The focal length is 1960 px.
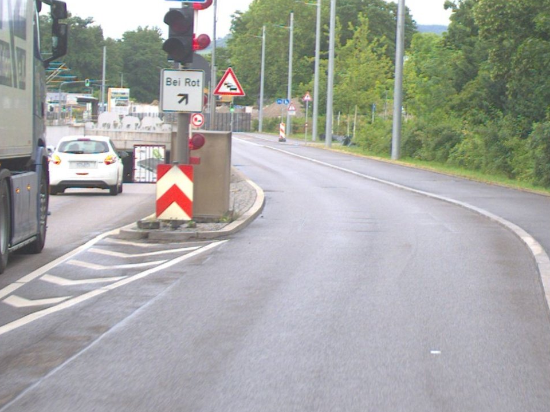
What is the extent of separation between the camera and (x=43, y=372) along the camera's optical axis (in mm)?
11974

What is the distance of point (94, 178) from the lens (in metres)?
46.9

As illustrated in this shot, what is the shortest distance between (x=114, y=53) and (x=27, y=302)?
435 inches

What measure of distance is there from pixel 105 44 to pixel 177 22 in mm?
1052

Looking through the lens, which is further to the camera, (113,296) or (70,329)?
(113,296)

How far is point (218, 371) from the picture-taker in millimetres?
12217

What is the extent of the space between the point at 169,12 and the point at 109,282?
8.91 m

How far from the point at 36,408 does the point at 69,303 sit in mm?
5976

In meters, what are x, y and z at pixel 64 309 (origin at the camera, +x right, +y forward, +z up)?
(-1.70, 15.92, -0.83)

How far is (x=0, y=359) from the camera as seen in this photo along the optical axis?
12.7 metres

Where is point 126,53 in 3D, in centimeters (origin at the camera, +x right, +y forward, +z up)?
(-204, 2705, 209)

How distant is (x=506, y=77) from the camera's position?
79222mm

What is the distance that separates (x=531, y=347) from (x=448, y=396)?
2.55 m

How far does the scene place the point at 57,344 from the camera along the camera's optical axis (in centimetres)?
1355

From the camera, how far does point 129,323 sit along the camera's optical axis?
49.5 feet

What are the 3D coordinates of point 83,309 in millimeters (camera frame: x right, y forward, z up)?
(-1563, 16108, -836)

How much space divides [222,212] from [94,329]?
15.4 meters

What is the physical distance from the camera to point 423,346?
44.9 feet

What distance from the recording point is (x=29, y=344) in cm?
1354
